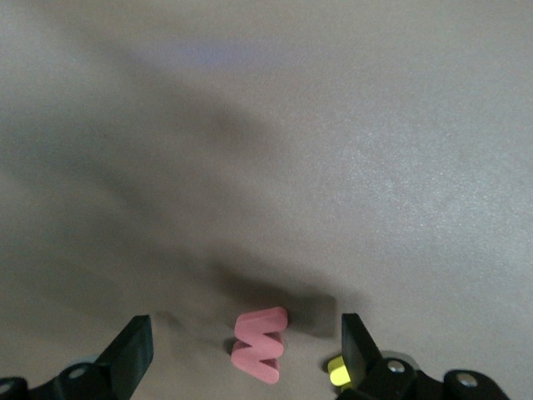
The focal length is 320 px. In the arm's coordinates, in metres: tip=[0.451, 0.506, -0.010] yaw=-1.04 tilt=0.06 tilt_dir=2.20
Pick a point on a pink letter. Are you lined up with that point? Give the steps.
Pink letter: at (260, 345)
Where the gripper would land: (247, 318)
Error right in the image ≈ 0.008 m
Error up in the image ≈ -0.006 m
Image right, in the arm's axes = (cos(yaw), sin(yaw)) = (cos(-1.04), sin(-1.04)) = (0.506, -0.862)
Image up, in the arm's axes = (-sin(yaw), cos(yaw)) = (0.862, 0.506)
Move = error right × image right + error up × image up = 0.008 × (0.506, -0.862) + (-0.006) × (0.862, 0.506) = (-0.001, -0.010) m
New position = tip + move = (0.451, 0.506) + (-0.001, -0.010) = (0.450, 0.496) m
Distance to move = √((-0.001)² + (-0.010)²) = 0.010 m
Lined up (within 0.02 m)? 0.010 < 0.02, so yes
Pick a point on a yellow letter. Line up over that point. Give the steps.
Yellow letter: at (336, 372)
Where the gripper would land: (247, 318)
Error right in the image ≈ 0.044 m
Error up in the image ≈ -0.022 m
Image right, in the arm's axes = (cos(yaw), sin(yaw)) = (cos(-1.04), sin(-1.04)) = (0.506, -0.862)
Image up, in the arm's axes = (-sin(yaw), cos(yaw)) = (0.862, 0.506)
Move = error right × image right + error up × image up = 0.044 × (0.506, -0.862) + (-0.022) × (0.862, 0.506) = (0.003, -0.049) m
New position = tip + move = (0.451, 0.506) + (0.003, -0.049) = (0.454, 0.457) m
Distance to move = √(0.003² + (-0.049)²) = 0.049 m
Lined up before moving (within 0.02 m)? 0.049 ≥ 0.02, so no
